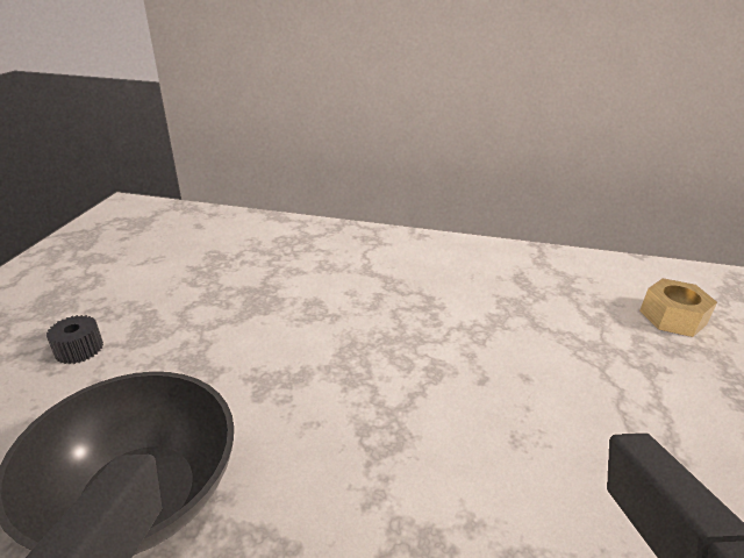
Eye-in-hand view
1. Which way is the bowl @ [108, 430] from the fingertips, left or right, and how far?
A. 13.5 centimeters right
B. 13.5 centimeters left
B
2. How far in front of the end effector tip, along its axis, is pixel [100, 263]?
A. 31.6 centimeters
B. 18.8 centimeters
A
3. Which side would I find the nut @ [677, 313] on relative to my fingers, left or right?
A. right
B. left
A
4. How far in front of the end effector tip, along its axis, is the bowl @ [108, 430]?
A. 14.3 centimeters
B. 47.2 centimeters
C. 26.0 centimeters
A
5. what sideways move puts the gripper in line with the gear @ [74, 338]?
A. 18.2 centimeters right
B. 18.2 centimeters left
B
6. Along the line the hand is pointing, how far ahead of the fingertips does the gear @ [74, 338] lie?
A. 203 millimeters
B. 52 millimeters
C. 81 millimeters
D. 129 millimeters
A
